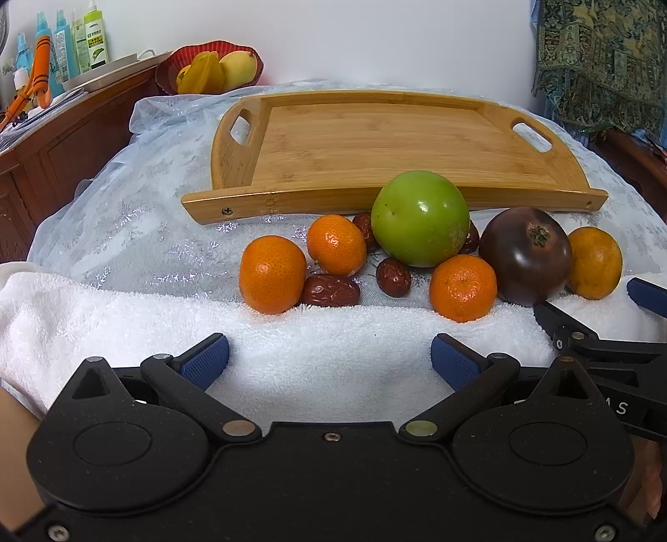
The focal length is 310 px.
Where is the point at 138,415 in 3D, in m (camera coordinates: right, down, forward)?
(-0.045, 0.036, 0.056)

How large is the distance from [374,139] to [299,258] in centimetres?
18.9

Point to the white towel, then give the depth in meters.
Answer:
(124, 316), 0.156 meters

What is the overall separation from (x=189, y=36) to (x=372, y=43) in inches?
17.40

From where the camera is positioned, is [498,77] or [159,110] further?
[498,77]

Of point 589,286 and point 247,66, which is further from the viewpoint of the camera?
point 247,66

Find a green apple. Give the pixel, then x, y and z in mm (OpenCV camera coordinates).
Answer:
[420,218], at (47, -24, 161)

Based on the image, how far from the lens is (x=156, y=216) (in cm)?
23.1

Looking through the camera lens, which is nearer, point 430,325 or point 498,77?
point 430,325

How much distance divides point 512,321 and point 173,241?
232 mm

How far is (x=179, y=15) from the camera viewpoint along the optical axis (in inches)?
19.49

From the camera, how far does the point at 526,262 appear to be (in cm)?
15.4

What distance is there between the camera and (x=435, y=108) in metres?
0.385

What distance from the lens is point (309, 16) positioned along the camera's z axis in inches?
21.36

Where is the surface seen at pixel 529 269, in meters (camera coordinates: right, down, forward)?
(0.114, 0.004, 0.153)

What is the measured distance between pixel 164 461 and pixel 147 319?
0.439 ft

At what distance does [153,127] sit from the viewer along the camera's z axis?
0.387 metres

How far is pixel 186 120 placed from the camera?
39.4 centimetres

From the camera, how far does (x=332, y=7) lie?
0.528 metres
